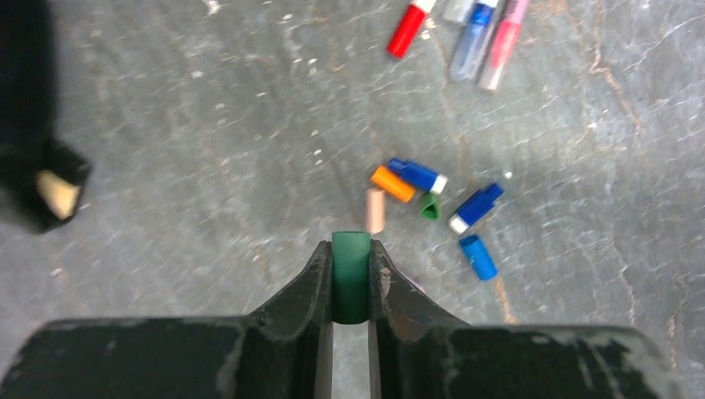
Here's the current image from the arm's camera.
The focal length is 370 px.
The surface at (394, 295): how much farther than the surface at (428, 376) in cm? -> 4.8 centimeters.
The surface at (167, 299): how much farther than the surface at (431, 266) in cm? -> 4.8 centimeters.
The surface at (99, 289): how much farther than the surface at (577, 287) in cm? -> 6.8 centimeters.
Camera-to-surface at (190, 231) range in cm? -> 30.1 centimeters.
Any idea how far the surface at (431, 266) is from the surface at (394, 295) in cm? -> 19.7 centimeters.
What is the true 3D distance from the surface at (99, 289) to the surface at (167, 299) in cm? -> 6.7 centimeters.
